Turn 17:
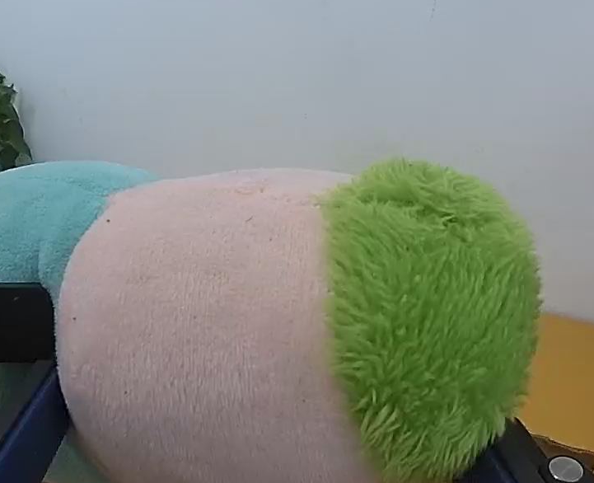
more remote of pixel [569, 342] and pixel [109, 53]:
pixel [109, 53]
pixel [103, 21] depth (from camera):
94.6 cm
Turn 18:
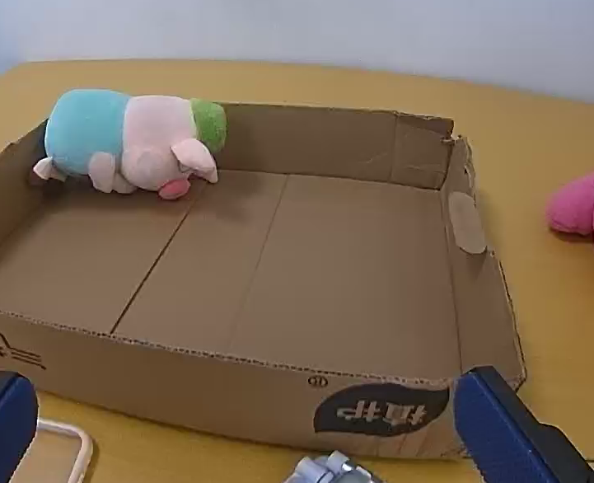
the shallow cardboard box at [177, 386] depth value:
26.7 cm
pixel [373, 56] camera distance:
91.8 cm
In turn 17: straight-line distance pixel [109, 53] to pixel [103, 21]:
7.6 cm
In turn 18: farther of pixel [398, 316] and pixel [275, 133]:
pixel [275, 133]
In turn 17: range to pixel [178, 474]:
8.9 cm
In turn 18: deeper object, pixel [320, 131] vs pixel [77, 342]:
pixel [320, 131]
